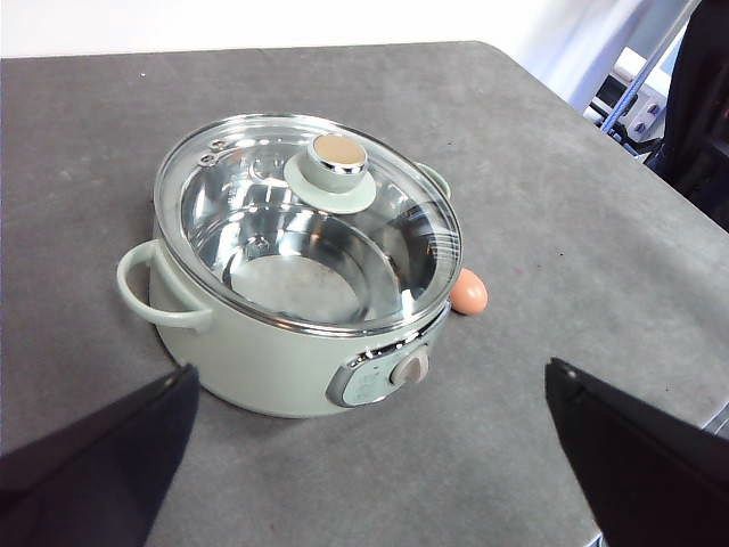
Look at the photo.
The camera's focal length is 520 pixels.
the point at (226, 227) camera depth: 455 millimeters
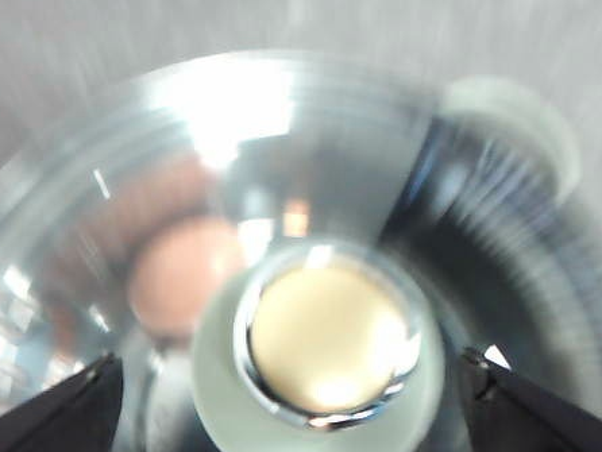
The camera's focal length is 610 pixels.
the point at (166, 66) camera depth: 414 millimeters
